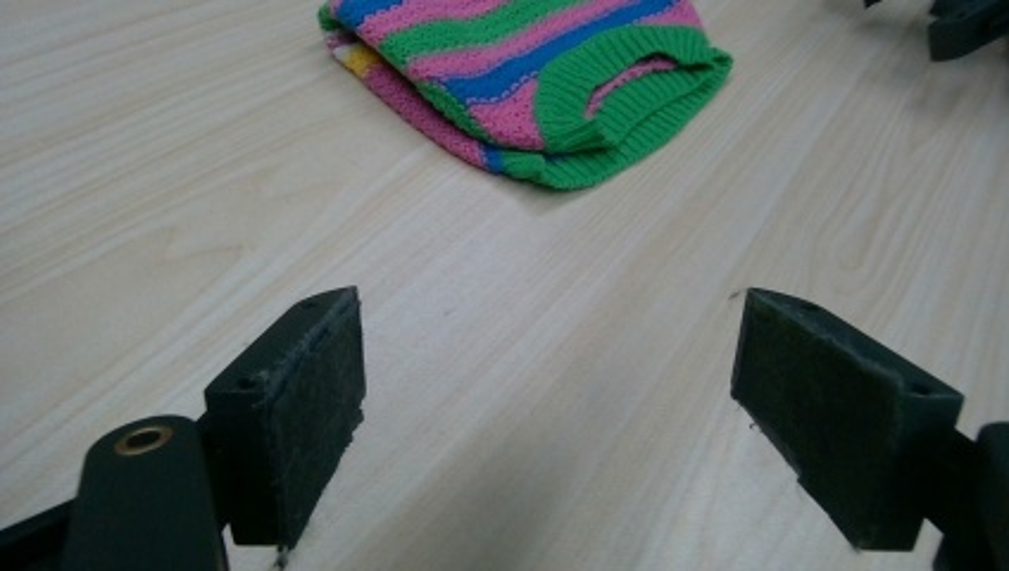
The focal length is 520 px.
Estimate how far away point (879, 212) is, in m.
0.221
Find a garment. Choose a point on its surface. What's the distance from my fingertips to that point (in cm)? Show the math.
Where the fingertips would meet: pixel (548, 320), depth ≈ 11.4 cm
Garment: pixel (550, 89), depth ≈ 21.1 cm
Forward = object depth − fingertip depth = 21.1 − 11.4 = 9.7 cm
Right of the fingertips ≈ 0.9 cm
Down from the fingertips ≈ -8.8 cm
Total distance = √(forward² + right² + down²) = √(9.7² + 0.9² + (-8.8)²) = 13.1 cm
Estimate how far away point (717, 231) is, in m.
0.202
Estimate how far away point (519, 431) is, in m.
0.148
